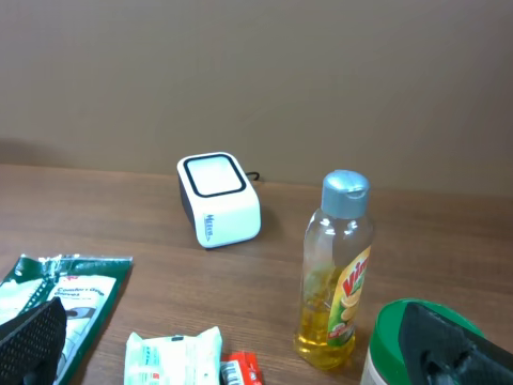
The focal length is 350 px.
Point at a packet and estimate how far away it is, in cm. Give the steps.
Location: (175, 359)
Endpoints: (126, 355), (219, 355)
Size in the image = 219 − 126 = 93 px
Physical size ≈ 7.4 cm
Distance from the camera = focal length × physical size / size in the image = 350 × 7.4 / 93 = 27.8 cm
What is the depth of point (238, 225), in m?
0.449
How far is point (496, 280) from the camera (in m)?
0.383
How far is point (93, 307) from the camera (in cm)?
34.0
